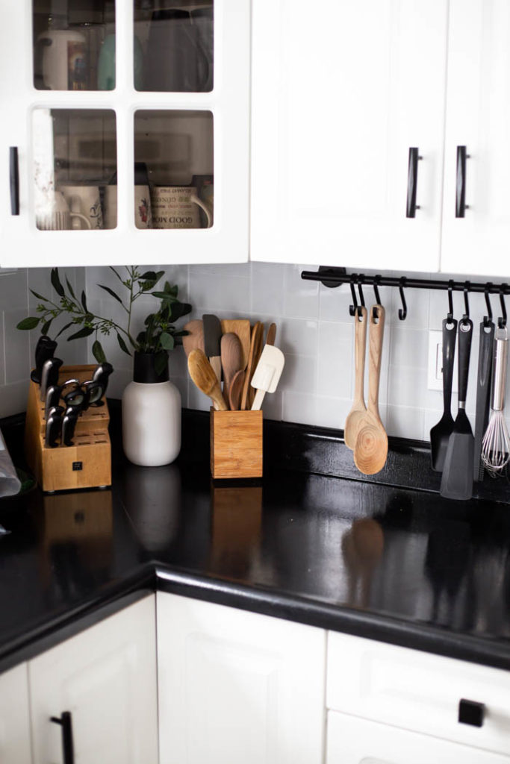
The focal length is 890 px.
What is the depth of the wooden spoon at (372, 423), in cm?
182.3
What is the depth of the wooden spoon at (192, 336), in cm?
197.2
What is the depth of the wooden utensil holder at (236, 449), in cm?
189.6
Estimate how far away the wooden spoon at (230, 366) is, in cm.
190.5
